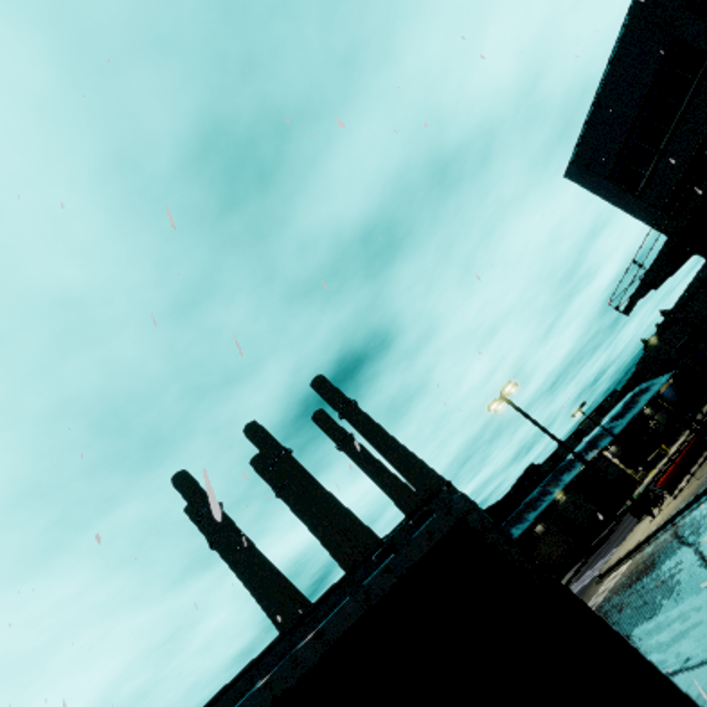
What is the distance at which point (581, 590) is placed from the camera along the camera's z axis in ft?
110

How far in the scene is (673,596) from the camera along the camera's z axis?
1454 centimetres

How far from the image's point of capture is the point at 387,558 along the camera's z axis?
3.08 metres

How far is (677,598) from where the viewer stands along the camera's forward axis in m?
14.1

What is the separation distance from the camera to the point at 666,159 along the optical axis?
28016 mm

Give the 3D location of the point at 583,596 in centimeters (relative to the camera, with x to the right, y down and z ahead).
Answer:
(1304, 1375, 3084)

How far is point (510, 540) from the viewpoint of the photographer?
3.14 metres

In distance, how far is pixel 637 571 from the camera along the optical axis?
72.8ft

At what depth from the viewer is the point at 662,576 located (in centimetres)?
1748

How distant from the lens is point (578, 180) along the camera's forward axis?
105 feet

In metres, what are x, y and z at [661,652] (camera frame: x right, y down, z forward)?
(6.79, 6.59, 11.87)

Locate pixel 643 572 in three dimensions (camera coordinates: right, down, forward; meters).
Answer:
(11.09, 8.42, 20.87)
